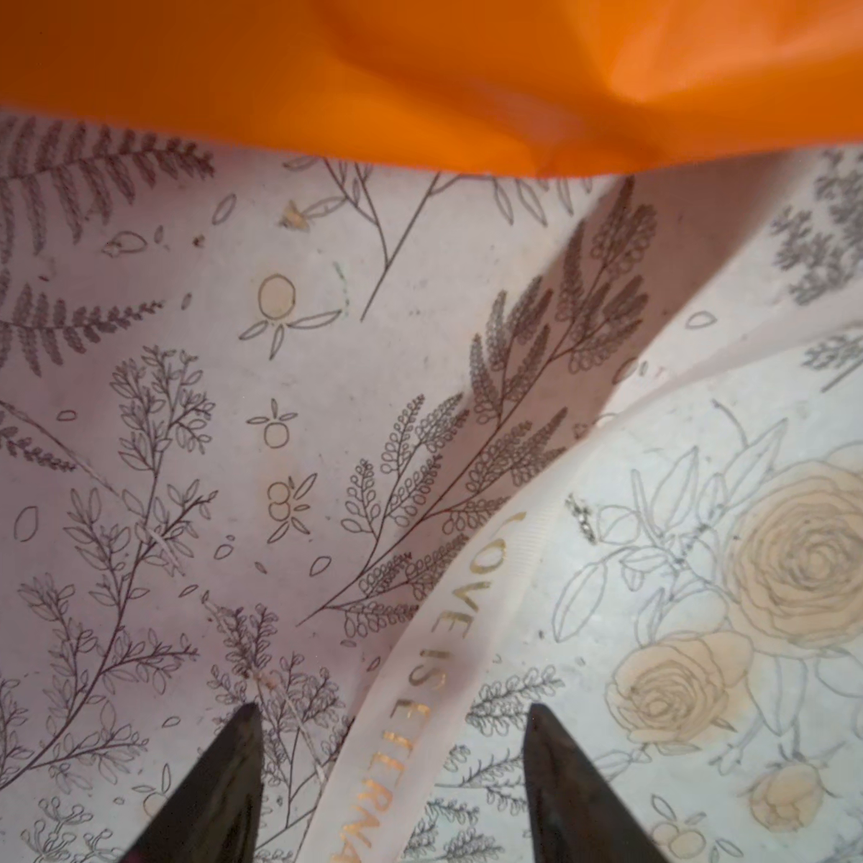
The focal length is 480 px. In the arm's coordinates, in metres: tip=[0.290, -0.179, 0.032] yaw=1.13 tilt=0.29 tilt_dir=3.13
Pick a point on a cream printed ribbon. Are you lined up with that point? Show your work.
Cream printed ribbon: pixel (409, 720)
Where the gripper would land: (402, 653)
Error right in the picture ~ 0.002 m
Error up in the picture ~ -0.018 m
Picture right, in the arm's axes = (cos(yaw), sin(yaw)) = (cos(1.13), sin(1.13)) = (0.427, 0.904)
Picture up, in the arm's axes = (-sin(yaw), cos(yaw)) = (-0.904, 0.427)
Move = error right * picture right + error up * picture up = 0.002 * (0.427, 0.904) + (-0.018) * (-0.904, 0.427) = (0.017, -0.006) m
Target = tip + move = (0.290, -0.179) + (0.017, -0.006) = (0.307, -0.185) m
Length of the move = sqrt(0.017**2 + (-0.006)**2) = 0.018 m
Lined up (within 0.02 m)? 0.018 < 0.02, so yes
